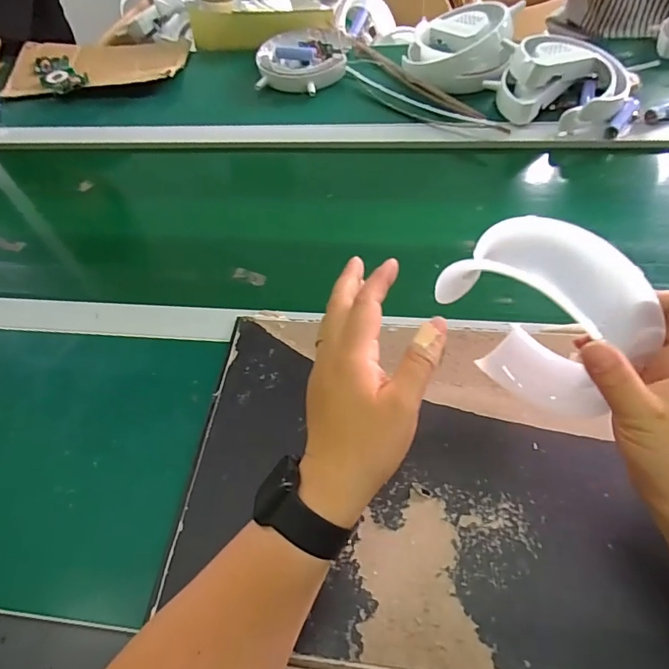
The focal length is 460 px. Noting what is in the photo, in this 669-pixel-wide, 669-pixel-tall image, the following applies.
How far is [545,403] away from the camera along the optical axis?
0.385 meters

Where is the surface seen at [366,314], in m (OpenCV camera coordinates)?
(0.020, -0.012, 0.285)

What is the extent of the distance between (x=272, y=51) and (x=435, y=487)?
715 mm

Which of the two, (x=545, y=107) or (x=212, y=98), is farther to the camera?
(x=212, y=98)

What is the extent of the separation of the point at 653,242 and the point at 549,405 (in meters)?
0.286

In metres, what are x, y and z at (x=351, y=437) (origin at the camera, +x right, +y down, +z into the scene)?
(0.010, 0.059, 0.266)

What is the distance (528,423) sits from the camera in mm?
387

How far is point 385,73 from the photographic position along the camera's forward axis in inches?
28.94

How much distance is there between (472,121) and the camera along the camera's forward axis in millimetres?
625

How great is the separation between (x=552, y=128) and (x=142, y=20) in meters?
0.798

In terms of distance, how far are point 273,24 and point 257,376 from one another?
692 mm

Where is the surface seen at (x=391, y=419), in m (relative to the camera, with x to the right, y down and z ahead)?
(0.033, 0.049, 0.264)

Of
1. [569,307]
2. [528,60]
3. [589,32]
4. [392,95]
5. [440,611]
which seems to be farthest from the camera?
[589,32]

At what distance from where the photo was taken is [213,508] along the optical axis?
1.214 feet

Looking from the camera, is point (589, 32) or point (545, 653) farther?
point (589, 32)

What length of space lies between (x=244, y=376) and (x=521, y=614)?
284mm

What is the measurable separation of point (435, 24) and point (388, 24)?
280mm

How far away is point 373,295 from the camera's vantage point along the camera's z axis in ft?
0.950

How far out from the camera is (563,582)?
0.318 m

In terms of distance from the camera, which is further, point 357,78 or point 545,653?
point 357,78

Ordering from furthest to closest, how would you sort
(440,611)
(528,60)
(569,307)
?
1. (528,60)
2. (440,611)
3. (569,307)

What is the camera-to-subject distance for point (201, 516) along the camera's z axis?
14.40 inches

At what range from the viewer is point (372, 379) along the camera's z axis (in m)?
0.270
